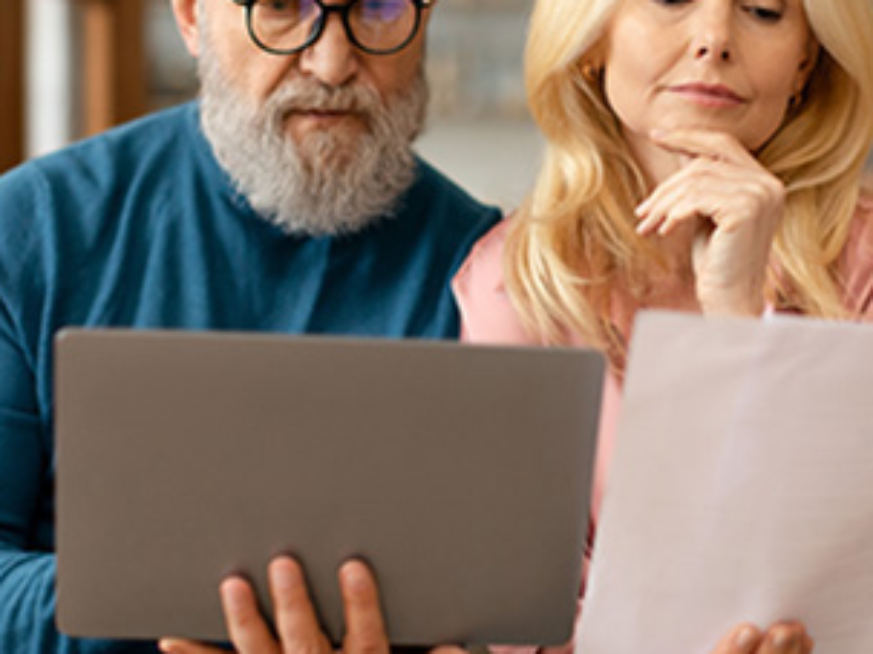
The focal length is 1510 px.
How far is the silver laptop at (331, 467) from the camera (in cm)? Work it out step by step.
Edges: (54, 484), (590, 501)
True size ≈ 31.4 cm
Size in pixels = √((590 - 54)² + (501 - 484)²) = 536 px
Depth = focal length · true size / size in pixels = 1510 · 31.4 / 536 = 88.5 cm
